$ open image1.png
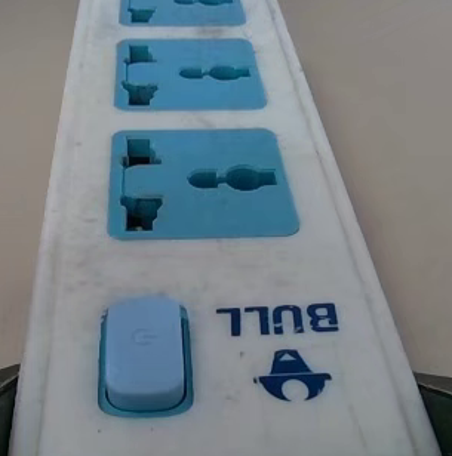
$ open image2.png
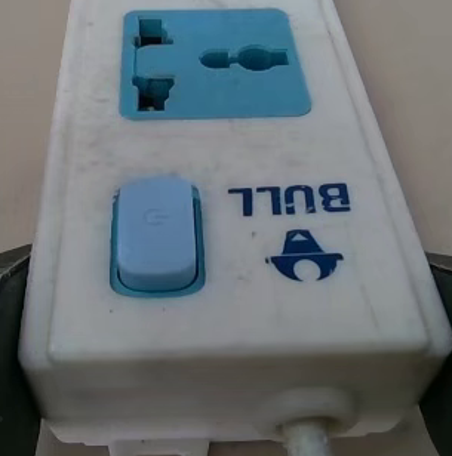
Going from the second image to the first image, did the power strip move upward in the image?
no
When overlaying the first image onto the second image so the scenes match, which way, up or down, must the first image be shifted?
up
